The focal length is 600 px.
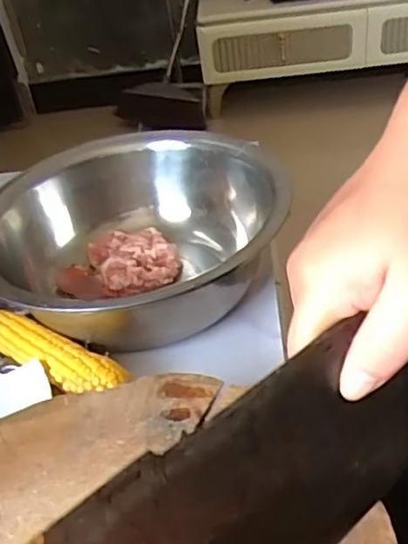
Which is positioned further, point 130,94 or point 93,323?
point 130,94

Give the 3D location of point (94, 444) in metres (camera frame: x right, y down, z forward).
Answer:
(-0.070, 0.110, 0.376)

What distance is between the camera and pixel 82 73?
2.766m

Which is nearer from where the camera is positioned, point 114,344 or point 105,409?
point 105,409

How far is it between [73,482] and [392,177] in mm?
254

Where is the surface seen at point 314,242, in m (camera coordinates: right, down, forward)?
(0.045, -0.012, 0.242)

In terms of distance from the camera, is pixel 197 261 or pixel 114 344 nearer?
pixel 114 344

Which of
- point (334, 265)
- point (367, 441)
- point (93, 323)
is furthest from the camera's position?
point (93, 323)

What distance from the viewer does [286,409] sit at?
22.3cm

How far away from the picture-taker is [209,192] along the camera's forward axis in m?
0.683

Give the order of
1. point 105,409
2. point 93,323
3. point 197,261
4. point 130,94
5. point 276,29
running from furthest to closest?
point 130,94 → point 276,29 → point 197,261 → point 93,323 → point 105,409

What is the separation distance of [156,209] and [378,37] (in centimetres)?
179.8

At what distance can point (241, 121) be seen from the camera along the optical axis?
2509 mm

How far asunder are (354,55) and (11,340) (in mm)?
2058

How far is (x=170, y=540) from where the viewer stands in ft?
0.678

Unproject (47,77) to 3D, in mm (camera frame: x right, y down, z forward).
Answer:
(-681, -841, 2774)

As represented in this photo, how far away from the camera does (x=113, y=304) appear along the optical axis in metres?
0.463

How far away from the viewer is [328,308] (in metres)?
0.225

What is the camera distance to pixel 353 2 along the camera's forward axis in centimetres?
213.1

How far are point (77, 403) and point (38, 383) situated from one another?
127mm

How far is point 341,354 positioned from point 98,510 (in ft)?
0.360

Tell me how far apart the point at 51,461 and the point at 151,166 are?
1.373ft

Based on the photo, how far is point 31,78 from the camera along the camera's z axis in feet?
9.059
